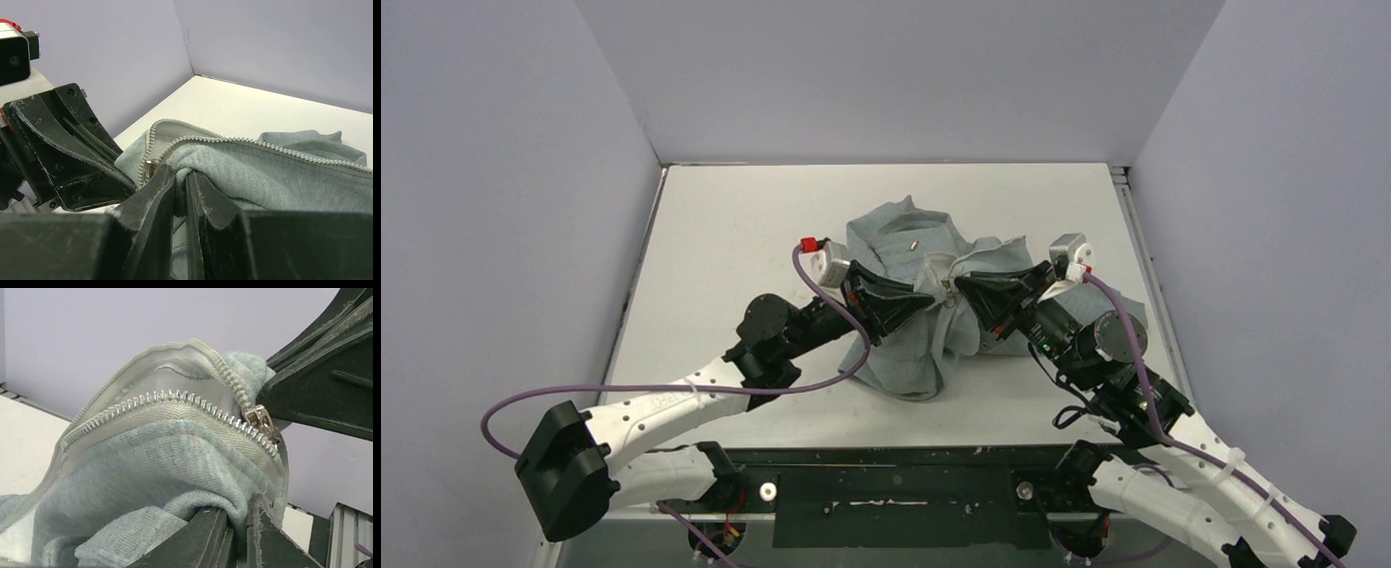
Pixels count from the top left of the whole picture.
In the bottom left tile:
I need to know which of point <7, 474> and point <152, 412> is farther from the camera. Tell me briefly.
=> Point <7, 474> is further away.
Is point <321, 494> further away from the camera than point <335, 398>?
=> Yes.
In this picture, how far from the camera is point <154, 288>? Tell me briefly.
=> Its depth is about 727 millimeters.
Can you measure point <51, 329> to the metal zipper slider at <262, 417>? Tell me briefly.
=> Somewhere around 764 millimeters.
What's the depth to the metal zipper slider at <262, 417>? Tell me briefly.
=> It's about 153 millimeters away.
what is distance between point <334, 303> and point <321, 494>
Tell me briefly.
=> About 619 millimeters apart.
